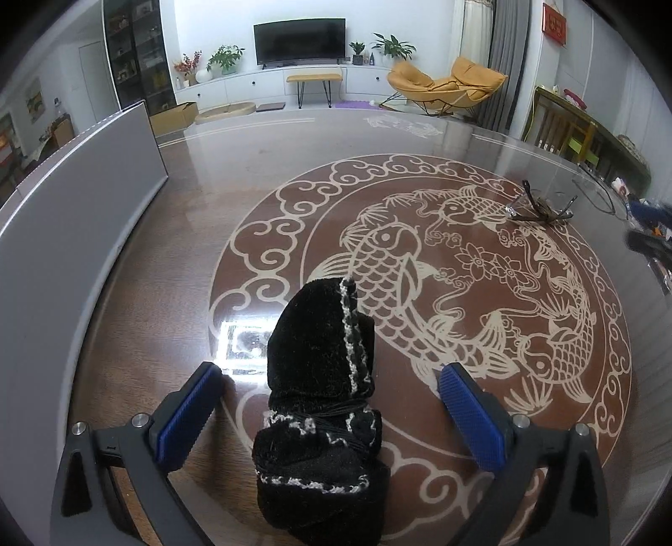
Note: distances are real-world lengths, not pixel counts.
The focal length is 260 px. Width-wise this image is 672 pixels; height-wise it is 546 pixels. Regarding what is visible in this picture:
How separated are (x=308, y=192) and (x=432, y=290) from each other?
0.470 ft

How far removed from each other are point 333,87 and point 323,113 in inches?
95.52

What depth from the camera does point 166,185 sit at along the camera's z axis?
10.24 inches

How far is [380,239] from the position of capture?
19.2 cm

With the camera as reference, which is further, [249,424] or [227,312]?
[227,312]

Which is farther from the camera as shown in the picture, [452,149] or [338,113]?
[338,113]

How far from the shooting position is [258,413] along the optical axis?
119 mm

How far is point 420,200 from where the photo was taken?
0.22m

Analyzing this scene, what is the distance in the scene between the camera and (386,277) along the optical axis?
17.0cm

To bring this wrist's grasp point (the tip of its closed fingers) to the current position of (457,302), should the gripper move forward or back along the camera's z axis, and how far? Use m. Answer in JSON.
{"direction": "forward", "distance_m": 0.027}

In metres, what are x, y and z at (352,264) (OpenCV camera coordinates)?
(0.014, -0.018, 0.177)

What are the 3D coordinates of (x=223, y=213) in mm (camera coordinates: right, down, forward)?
(-99, -71, 216)

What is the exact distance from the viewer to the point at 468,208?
22.0 centimetres

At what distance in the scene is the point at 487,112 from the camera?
70.53 inches

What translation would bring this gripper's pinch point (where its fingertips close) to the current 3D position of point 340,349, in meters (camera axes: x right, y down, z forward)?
(0.004, -0.014, -0.039)

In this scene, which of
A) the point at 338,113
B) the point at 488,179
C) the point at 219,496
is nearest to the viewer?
the point at 219,496

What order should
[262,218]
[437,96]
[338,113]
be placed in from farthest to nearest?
[437,96] > [338,113] > [262,218]

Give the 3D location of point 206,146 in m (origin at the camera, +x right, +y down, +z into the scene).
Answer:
(-0.197, -0.228, 0.325)

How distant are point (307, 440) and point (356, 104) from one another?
282.8cm

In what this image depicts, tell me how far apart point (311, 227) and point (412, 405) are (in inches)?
5.81

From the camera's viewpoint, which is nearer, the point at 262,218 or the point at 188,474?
the point at 188,474

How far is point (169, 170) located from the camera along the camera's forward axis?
28.9 cm

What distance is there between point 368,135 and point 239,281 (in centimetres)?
28.8

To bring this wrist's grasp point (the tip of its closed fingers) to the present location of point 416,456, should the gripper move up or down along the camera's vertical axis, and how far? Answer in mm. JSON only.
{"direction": "down", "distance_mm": 47}

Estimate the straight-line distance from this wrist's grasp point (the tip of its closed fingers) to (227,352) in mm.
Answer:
61

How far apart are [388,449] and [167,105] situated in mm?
3586

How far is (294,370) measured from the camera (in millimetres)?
89
